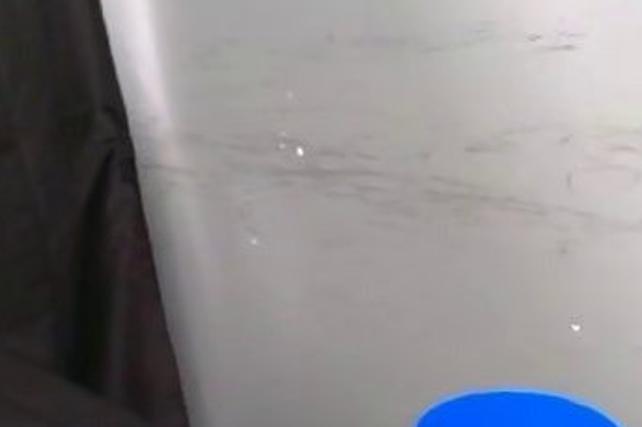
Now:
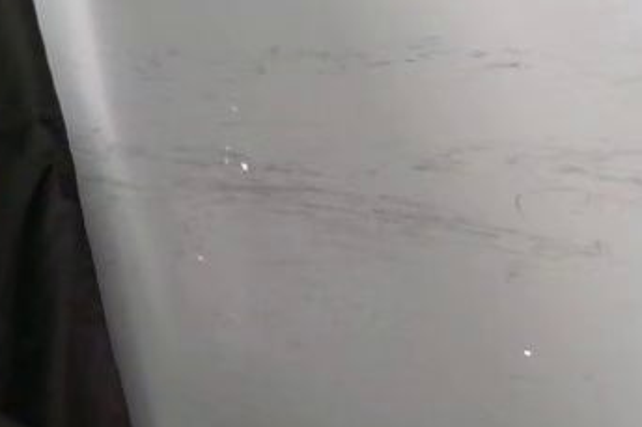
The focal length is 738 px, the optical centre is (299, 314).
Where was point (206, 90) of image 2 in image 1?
[264, 78]
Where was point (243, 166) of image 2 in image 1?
[298, 151]
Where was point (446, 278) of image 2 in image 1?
[497, 256]
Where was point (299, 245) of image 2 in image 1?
[353, 226]
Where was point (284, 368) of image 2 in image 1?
[335, 346]
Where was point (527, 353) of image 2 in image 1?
[574, 327]
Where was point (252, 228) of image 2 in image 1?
[307, 211]
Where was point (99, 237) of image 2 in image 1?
[156, 223]
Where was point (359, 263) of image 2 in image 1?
[411, 243]
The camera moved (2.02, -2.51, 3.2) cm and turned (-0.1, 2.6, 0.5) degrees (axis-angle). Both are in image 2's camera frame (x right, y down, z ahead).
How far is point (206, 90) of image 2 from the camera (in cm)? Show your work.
Match in image 1: (264, 78)
Lens distortion: small
Corrected for the turn = (264, 78) rotated by (0.1, -2.6, -0.5) degrees = (228, 76)
Shift in x = 228 - 206 = 22 px
Pixels from centre = 228 - 299 = -71 px
Depth = (focal length × move right - pixels from centre × move ahead) / shift = (738 × 2.02 - (-71) × 3.2) / 22 = (1490.76 - (-227.2)) / 22 = 1717.96 / 22 = 78.1 cm
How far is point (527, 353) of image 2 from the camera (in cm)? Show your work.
Match in image 1: (574, 327)
Lens distortion: small
Corrected for the turn = (574, 327) rotated by (0.1, -2.6, -0.5) degrees = (537, 323)
Shift in y = 323 - 353 = -30 px
Pixels from centre = 323 - 314 = 9 px
Depth = (focal length × move down - pixels from centre × move ahead) / shift = (738 × (-2.51) - 9 × 3.2) / (-30) = (-1852.38 - 28.8) / (-30) = -1881.18 / (-30) = 62.7 cm
